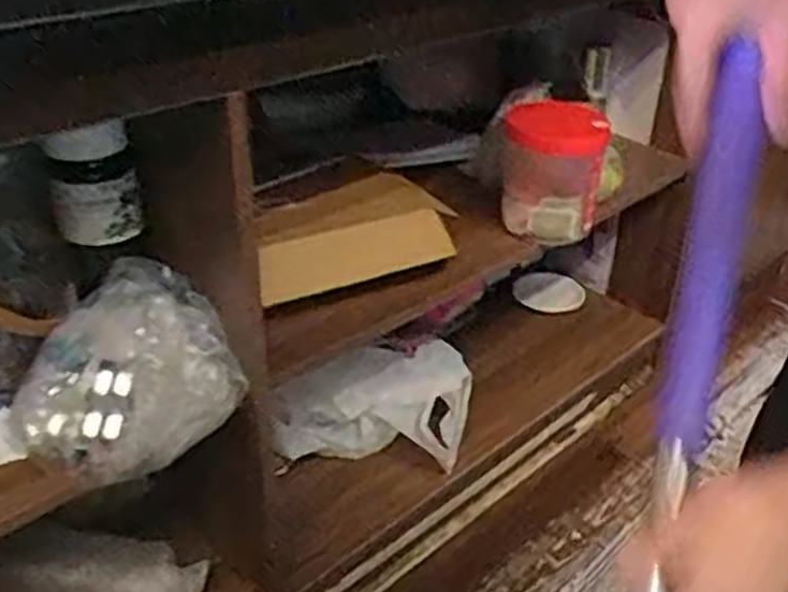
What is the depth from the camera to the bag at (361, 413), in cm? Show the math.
Edge pixels: (274, 405), (469, 405)
Real size across the view ~ 28.4 cm
Apparent size = 469 - 274 = 195 px
Focal length ~ 850 px
Depth = focal length * real size / apparent size = 850 * 28.4 / 195 = 123.8 cm
